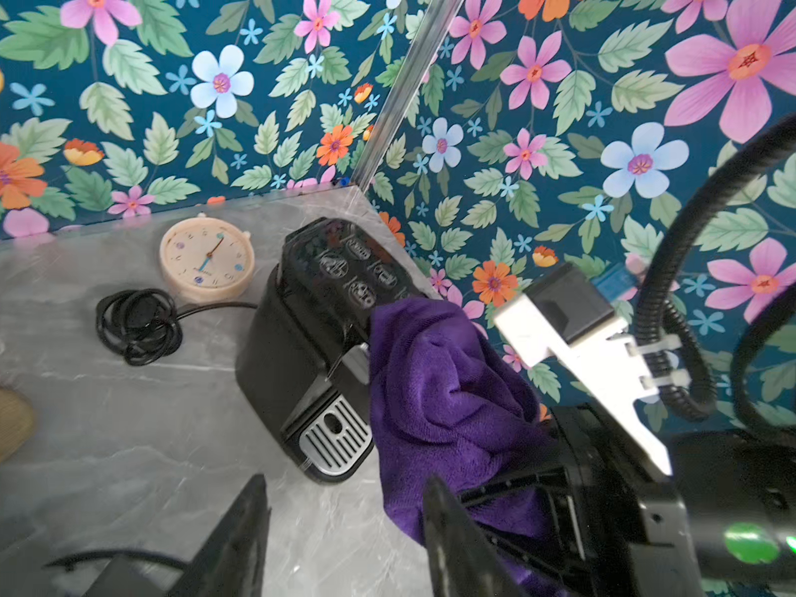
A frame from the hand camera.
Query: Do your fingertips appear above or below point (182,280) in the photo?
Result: Below
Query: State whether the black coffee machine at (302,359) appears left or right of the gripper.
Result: Left
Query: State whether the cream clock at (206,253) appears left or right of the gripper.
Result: Left
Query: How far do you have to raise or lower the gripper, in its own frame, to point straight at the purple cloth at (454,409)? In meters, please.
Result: Down 0.045 meters
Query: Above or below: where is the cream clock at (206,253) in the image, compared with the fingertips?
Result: Above
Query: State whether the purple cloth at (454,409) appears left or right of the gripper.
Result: Right
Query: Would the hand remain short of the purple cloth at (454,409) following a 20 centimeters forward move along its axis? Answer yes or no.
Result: No
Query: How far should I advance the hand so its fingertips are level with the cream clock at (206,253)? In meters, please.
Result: Approx. 0.391 meters
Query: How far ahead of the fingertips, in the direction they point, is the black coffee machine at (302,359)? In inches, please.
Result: Approx. 7.1 inches
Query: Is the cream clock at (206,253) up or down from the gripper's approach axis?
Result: Down
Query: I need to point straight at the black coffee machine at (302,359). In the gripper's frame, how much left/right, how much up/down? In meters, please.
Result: Left 0.043 meters and down 0.089 meters
